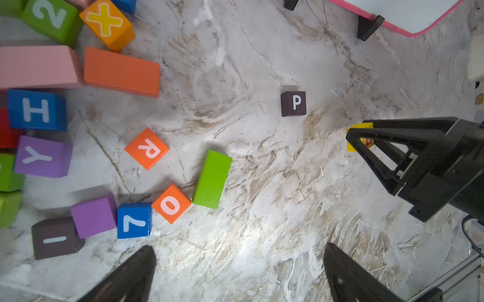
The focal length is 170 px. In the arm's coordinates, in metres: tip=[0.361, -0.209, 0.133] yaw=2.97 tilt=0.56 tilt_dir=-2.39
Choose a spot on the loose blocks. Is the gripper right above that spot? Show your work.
Loose blocks: pixel (38, 157)
Where the gripper would land: (206, 200)
Error right in the image ≈ -0.141 m
Error up in the image ≈ 0.050 m
Image right, in the arm's axes = (cos(yaw), sin(yaw)) = (cos(2.97), sin(2.97)) = (-0.985, 0.171)
Image up, in the arm's axes = (-sin(yaw), cos(yaw)) = (-0.171, -0.985)
Move = error right × image right + error up × image up = -0.141 × (-0.985, 0.171) + 0.050 × (-0.171, -0.985) = (0.130, -0.073) m
Goal = tip + move = (0.361, -0.209) + (0.130, -0.073) = (0.491, -0.282) m
Length of the move = √(0.130² + (-0.073)²) = 0.149 m
Lined up (within 0.02 m)? 0.149 ≥ 0.02, so no
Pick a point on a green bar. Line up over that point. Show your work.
Green bar: pixel (211, 179)
Where the gripper would land: (206, 200)
Error right in the image ≈ 0.006 m
Error up in the image ≈ 0.022 m
Image right, in the arm's axes = (cos(yaw), sin(yaw)) = (cos(2.97), sin(2.97)) = (-0.985, 0.171)
Image up, in the arm's axes = (-sin(yaw), cos(yaw)) = (-0.171, -0.985)
Move = error right × image right + error up × image up = 0.006 × (-0.985, 0.171) + 0.022 × (-0.171, -0.985) = (-0.010, -0.021) m
Goal = tip + move = (0.361, -0.209) + (-0.010, -0.021) = (0.351, -0.230) m
Length of the move = √((-0.010)² + (-0.021)²) = 0.023 m
Lined up before the move (within 0.02 m)? 0.023 ≥ 0.02, so no
